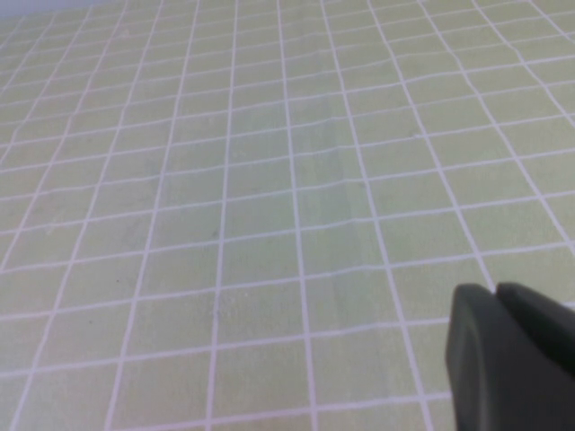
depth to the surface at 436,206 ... 35.9 centimeters.
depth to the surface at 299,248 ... 35.0 centimeters.
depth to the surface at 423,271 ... 31.9 centimeters.
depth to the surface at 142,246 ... 37.6 centimeters.
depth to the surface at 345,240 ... 34.9 centimeters.
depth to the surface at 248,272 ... 34.1 centimeters.
